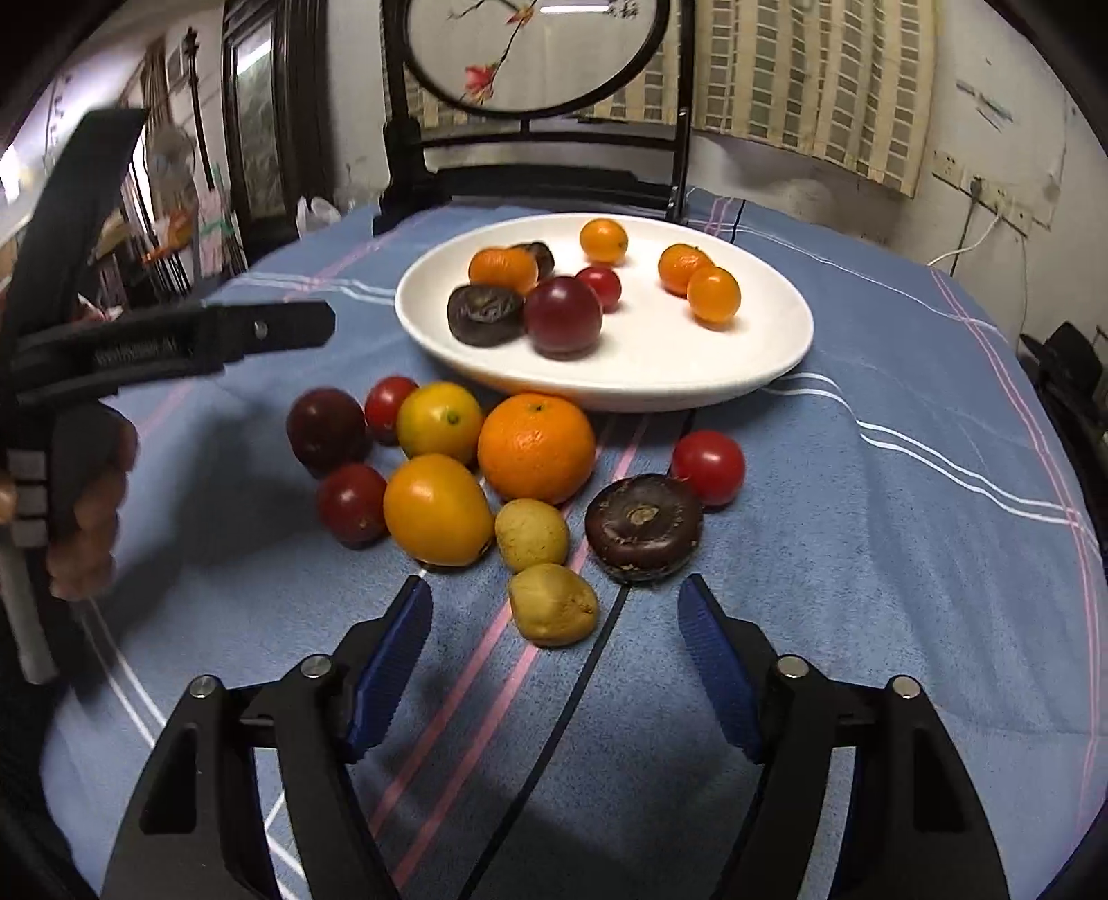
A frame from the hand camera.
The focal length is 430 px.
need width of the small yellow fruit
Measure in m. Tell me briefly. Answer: Close to 0.026 m.
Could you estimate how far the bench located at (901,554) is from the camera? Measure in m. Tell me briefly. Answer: Approximately 0.144 m.
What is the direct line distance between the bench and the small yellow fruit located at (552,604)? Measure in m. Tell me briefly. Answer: Roughly 0.160 m.
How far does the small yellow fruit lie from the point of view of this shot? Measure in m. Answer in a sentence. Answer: The small yellow fruit sits about 0.119 m away.
